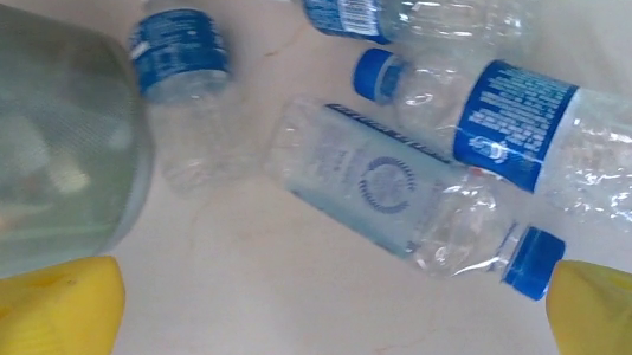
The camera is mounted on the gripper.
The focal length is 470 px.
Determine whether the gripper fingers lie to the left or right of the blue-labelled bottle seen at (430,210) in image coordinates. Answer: left
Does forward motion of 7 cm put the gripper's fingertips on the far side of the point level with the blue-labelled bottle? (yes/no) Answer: no
